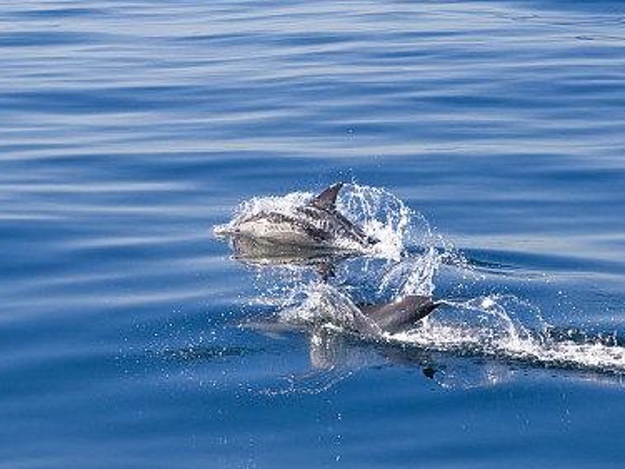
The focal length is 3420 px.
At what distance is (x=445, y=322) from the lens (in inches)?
750

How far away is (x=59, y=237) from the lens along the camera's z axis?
2275 cm

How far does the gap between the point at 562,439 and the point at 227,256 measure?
6317mm

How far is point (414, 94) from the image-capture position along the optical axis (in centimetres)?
3120

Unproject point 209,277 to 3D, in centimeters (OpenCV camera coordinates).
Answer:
(-63, 27, 2106)

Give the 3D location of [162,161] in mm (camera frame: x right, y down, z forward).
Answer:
(-1172, -573, 26802)

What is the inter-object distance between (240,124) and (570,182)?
459 centimetres

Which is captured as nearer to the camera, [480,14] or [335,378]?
[335,378]

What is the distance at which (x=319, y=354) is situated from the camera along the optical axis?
18.3m

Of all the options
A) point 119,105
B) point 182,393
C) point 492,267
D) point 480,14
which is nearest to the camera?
point 182,393

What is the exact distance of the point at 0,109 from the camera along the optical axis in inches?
1182

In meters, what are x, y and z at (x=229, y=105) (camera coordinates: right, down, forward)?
(-0.74, -1.14, 30.37)

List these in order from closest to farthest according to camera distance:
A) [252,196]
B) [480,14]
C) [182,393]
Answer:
[182,393]
[252,196]
[480,14]

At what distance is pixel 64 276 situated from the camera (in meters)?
21.1

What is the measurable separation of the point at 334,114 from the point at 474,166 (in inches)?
143

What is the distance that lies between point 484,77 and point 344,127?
4060 millimetres

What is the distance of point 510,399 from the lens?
55.7 ft

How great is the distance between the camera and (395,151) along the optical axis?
27.1 meters

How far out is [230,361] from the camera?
59.4ft

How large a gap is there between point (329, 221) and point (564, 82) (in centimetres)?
985

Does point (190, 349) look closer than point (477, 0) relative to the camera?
Yes

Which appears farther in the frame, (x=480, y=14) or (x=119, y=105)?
(x=480, y=14)

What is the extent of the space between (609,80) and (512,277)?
38.2 ft
